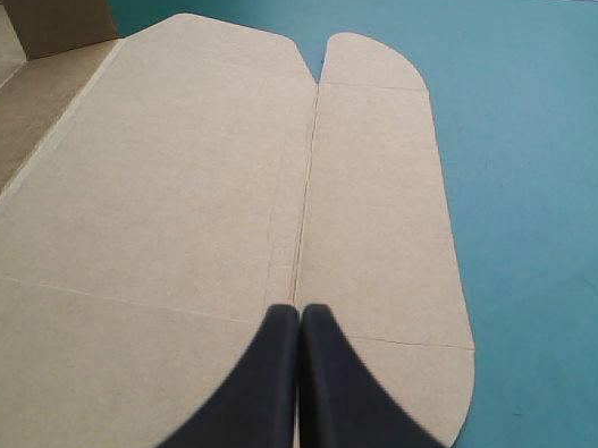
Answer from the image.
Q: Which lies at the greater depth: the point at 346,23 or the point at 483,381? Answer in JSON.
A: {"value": "point at 346,23"}
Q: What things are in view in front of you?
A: I can see creased tan cardboard with rounded flaps, a blue surface and my dark gripper.
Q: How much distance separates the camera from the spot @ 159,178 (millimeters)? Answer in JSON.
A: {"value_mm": 370}
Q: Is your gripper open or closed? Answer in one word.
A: Closed
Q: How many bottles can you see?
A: I can't see any bottles.
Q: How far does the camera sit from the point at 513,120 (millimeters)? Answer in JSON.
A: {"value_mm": 475}
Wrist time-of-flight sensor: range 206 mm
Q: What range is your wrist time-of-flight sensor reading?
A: It is reading 206 mm.
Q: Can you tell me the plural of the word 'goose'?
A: Geese
